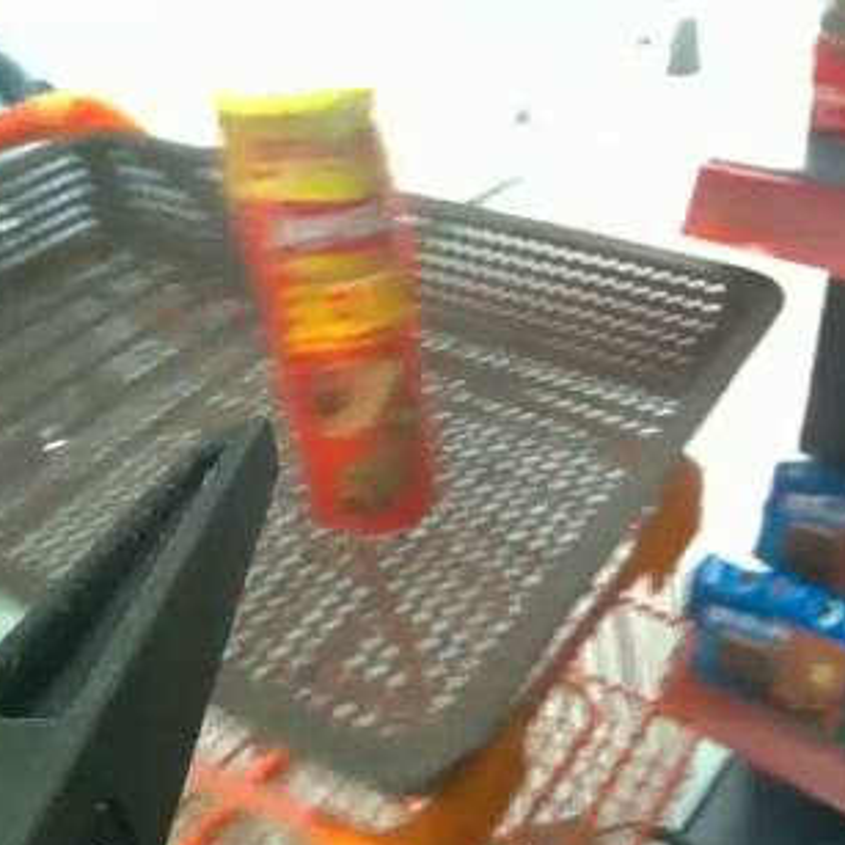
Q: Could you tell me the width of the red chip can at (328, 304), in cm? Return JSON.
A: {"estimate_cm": 6.2}
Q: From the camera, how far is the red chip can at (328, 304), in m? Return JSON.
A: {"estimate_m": 0.349}
